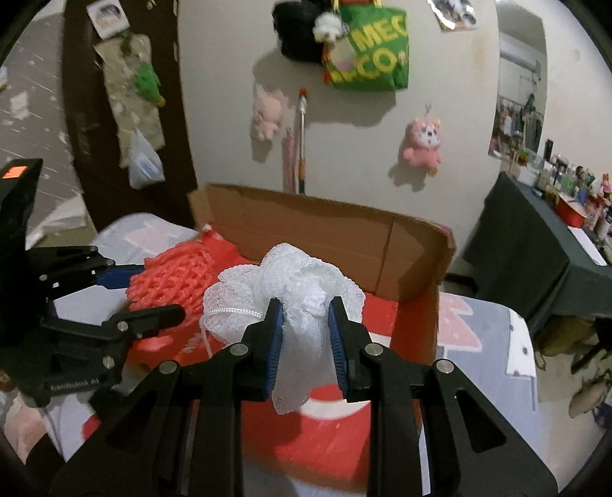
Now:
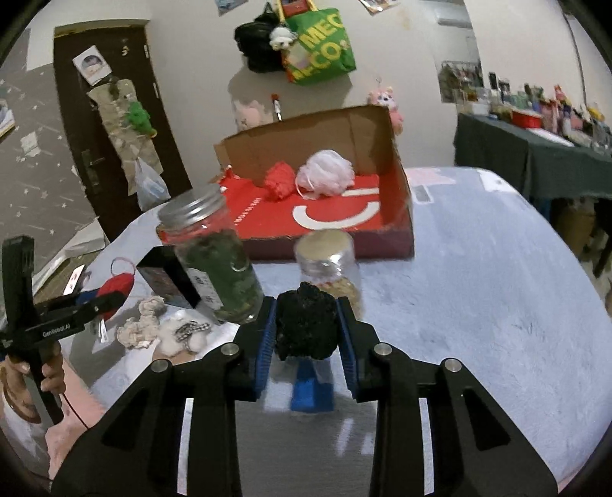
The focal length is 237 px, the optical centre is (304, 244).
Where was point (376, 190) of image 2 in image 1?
[387, 340]
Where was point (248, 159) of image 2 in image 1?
[235, 222]
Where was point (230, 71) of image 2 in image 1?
[260, 50]
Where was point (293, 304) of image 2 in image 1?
moved
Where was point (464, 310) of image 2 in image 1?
out of view
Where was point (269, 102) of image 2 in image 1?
[295, 96]
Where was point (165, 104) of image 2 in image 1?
[182, 69]
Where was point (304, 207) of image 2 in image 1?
hidden
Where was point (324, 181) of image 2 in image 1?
hidden
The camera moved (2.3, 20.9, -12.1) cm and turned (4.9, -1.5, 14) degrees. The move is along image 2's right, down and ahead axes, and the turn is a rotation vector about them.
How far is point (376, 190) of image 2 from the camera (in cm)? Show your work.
In image 1: (387, 340)
Lens distortion: too large to triangulate
Estimated depth: about 37.9 cm
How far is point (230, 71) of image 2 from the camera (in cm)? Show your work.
In image 1: (260, 50)
Lens distortion: too large to triangulate
Estimated depth: about 108.1 cm
